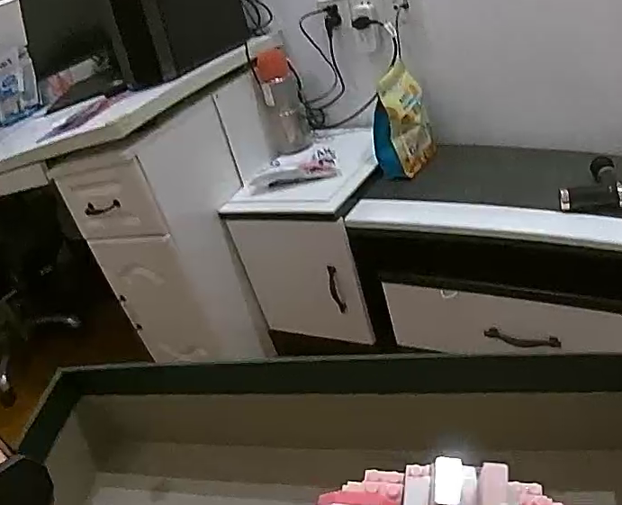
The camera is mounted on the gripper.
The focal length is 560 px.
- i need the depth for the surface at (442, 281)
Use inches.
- 40.8 in
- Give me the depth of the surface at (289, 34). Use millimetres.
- 1318 mm
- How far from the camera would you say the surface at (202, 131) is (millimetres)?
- 1164 mm
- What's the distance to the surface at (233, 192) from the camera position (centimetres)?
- 125.8 cm
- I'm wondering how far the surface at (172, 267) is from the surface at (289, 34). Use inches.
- 24.7 in
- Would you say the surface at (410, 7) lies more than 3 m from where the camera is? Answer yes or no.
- No
